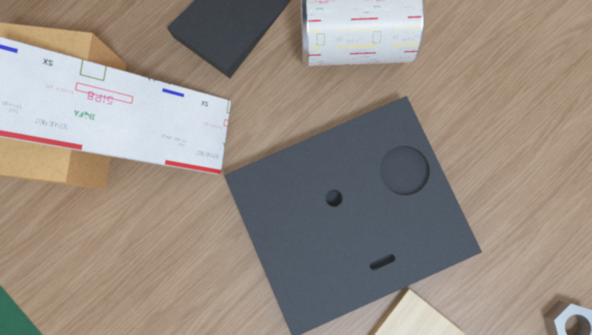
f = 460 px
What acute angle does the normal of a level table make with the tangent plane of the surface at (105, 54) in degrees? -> 0
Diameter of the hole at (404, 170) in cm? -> 4.8
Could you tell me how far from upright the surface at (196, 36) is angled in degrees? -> 77
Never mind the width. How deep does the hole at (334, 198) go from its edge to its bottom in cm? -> 1.7
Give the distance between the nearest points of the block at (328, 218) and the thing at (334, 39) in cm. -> 3.2
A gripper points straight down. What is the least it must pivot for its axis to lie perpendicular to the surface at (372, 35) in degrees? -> 40
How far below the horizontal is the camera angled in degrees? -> 83
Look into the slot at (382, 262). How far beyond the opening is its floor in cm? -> 1.1
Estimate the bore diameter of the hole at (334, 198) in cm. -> 1.6
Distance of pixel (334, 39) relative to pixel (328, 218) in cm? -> 16.4
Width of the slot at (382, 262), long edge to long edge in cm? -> 0.8
